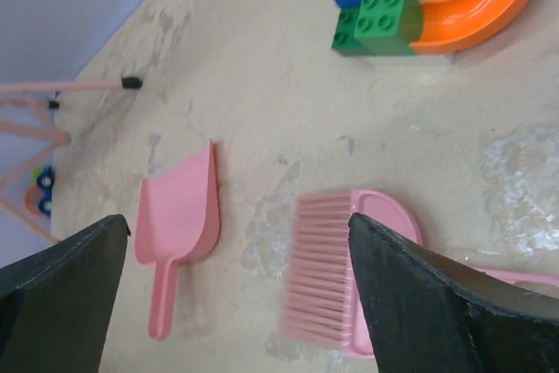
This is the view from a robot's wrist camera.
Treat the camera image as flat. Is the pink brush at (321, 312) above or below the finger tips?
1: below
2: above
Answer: 1
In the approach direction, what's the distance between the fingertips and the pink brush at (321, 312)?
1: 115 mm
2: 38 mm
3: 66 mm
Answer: 3
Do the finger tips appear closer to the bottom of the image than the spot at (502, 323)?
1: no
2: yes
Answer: 1
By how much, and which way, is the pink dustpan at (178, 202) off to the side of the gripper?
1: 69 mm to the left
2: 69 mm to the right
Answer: 1
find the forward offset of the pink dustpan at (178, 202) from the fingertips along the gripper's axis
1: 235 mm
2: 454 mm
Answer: 1
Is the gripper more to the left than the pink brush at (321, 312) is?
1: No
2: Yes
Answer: 2
